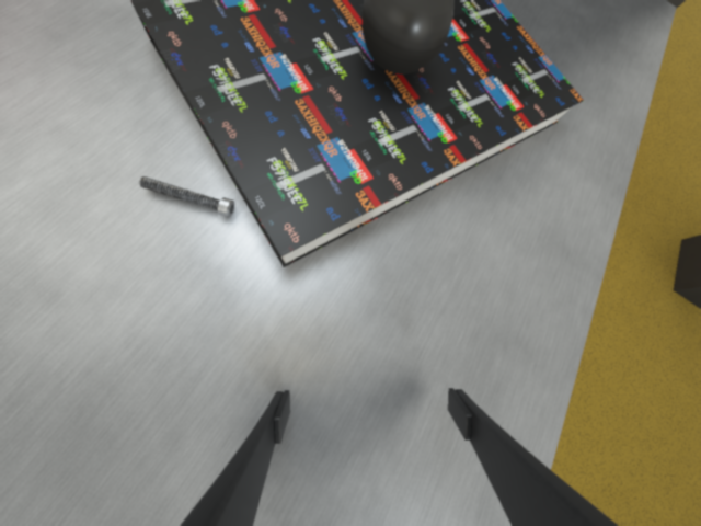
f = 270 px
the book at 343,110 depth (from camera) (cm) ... 14.7
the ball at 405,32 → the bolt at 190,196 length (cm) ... 12.9
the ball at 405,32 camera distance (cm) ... 12.8
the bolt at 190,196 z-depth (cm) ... 13.3
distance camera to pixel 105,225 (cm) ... 12.9
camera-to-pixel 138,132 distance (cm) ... 14.4
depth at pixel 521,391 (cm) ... 14.5
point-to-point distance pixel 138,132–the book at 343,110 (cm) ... 10.9
